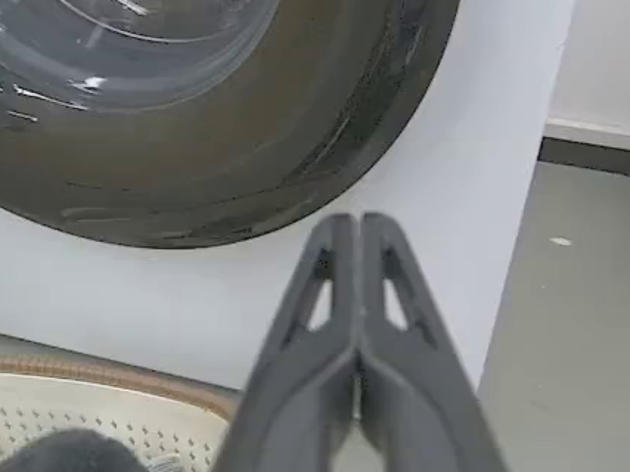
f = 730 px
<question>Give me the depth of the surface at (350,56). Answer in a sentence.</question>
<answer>Measured from the camera, the surface at (350,56) is 39.6 cm away.</answer>
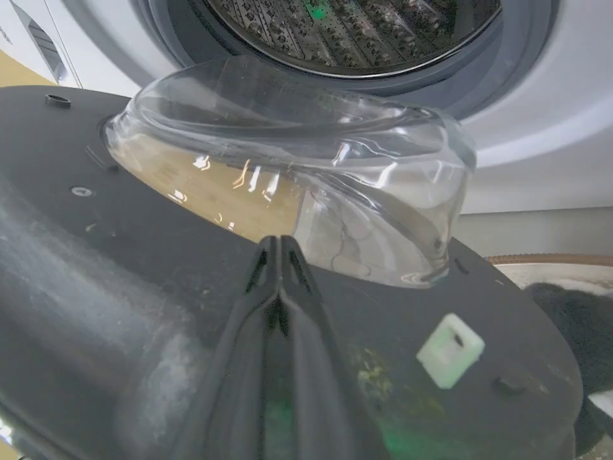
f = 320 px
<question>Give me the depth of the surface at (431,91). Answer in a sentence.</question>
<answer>Measured from the camera, the surface at (431,91) is 34.8 cm away.</answer>
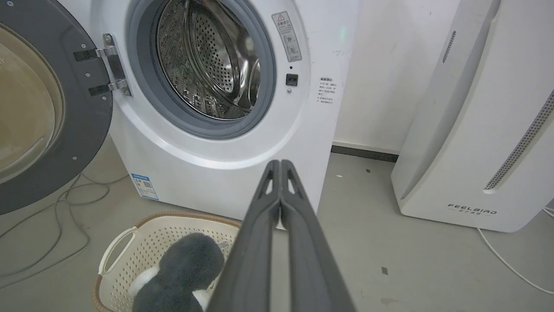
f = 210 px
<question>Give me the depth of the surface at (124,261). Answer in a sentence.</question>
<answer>Measured from the camera, the surface at (124,261) is 46.8 cm away.</answer>
